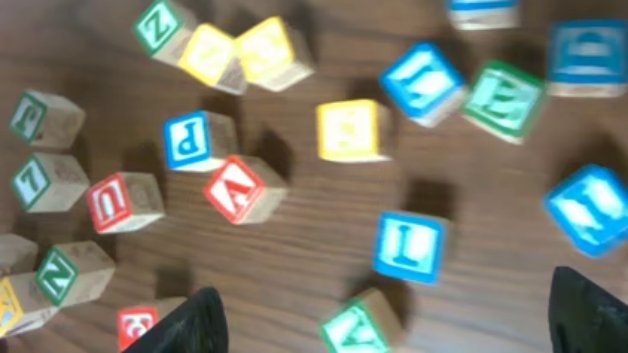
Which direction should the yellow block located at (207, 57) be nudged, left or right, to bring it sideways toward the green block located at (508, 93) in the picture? Right
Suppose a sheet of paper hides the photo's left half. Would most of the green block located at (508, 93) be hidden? No
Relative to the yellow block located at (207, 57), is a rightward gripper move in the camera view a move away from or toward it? Away from
